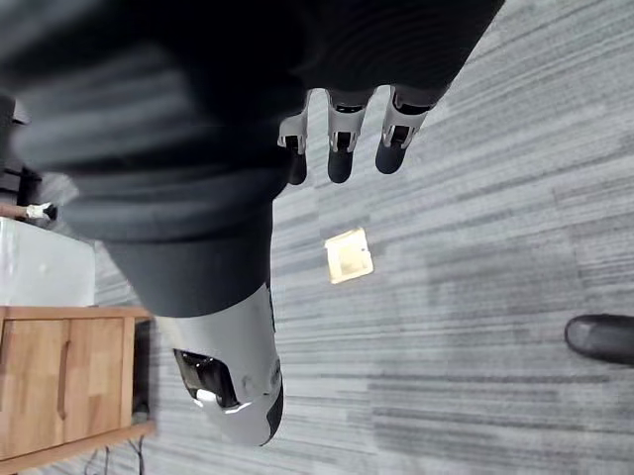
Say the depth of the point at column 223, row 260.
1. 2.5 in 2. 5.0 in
1
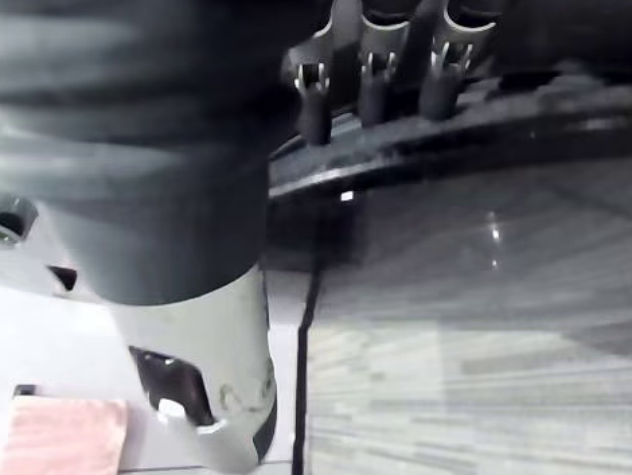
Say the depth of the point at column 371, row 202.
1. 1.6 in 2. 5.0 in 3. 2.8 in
2
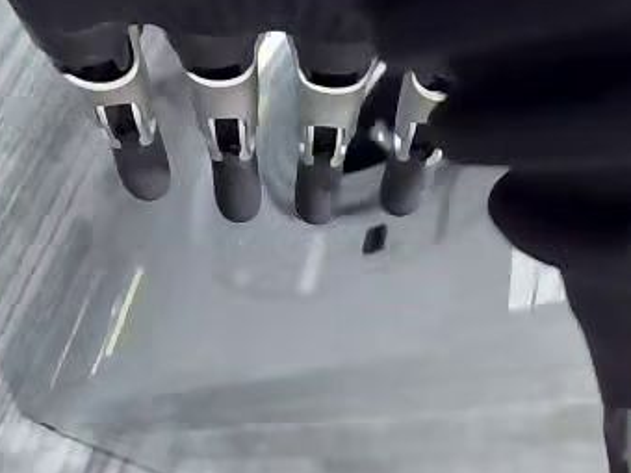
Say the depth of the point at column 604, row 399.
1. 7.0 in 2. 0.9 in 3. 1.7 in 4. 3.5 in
4
